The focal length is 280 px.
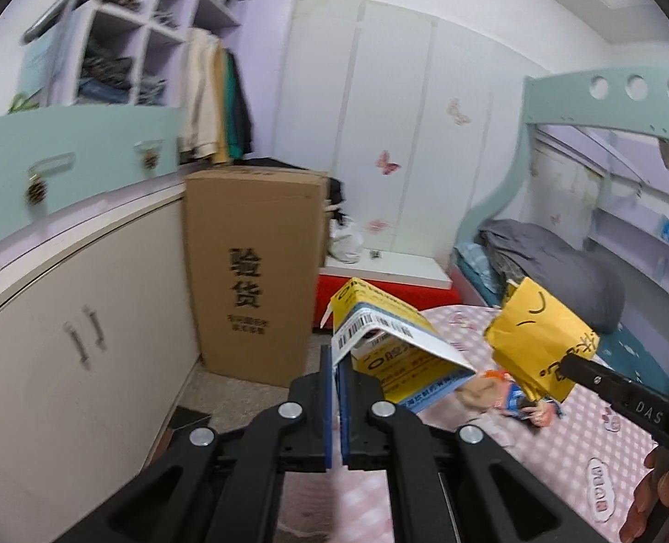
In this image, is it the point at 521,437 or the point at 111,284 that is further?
the point at 111,284

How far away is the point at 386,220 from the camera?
1528 mm

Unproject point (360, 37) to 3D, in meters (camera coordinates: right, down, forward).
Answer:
(0.137, -1.211, 1.094)

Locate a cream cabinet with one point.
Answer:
[75,342]

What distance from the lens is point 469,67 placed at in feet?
3.689

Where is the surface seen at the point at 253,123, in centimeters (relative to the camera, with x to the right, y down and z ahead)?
(-39.7, -73.6, 123.1)

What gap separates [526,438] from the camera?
0.223 meters

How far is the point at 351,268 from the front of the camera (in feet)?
4.364

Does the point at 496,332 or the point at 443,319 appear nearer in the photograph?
the point at 496,332

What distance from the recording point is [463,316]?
455mm

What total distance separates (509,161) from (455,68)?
24.33 inches

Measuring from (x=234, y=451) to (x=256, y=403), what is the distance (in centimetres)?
108.3

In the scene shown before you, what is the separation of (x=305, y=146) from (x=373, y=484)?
144.4 cm

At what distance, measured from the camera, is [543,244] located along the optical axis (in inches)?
48.02

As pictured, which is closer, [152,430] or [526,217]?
[152,430]

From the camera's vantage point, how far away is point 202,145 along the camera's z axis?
2.835 ft

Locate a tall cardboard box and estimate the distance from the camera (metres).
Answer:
(251, 268), 0.881 metres

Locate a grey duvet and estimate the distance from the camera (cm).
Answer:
(560, 259), 103.0 cm

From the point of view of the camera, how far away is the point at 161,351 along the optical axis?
77.0 centimetres

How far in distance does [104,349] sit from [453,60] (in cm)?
188.8
